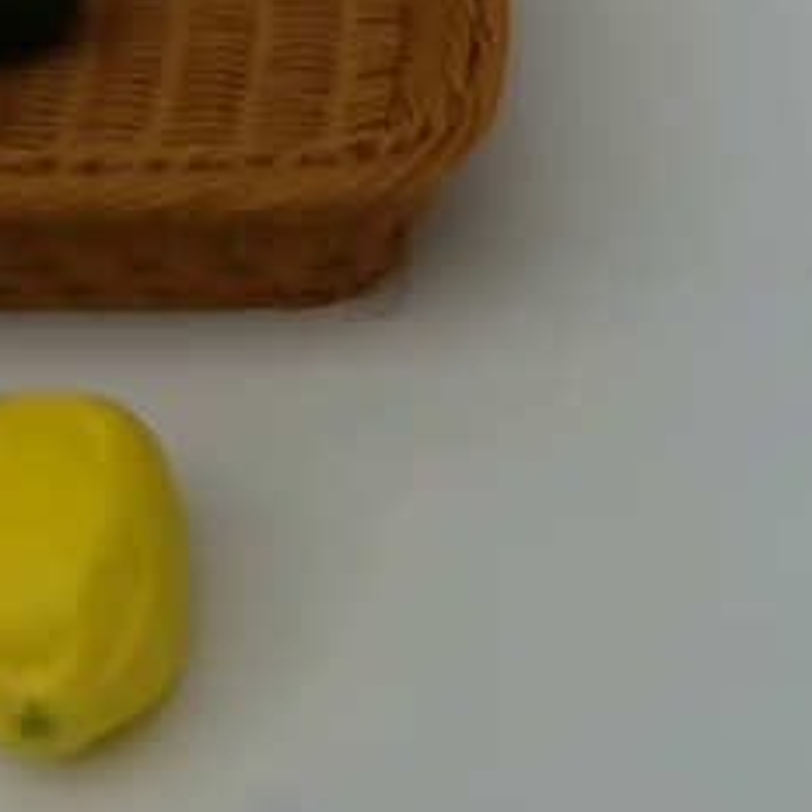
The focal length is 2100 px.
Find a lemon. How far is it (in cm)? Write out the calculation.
Pixel: (43, 575)
Edges: (45, 393), (45, 754)
Span in the image = 754 − 393 = 361 px
Real span ≈ 7.9 cm
Distance from the camera = focal length × real span ÷ span in the image = 2100 × 7.9 ÷ 361 = 46.0 cm
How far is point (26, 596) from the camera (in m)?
0.420
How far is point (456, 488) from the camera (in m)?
0.495
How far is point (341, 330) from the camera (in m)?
0.531
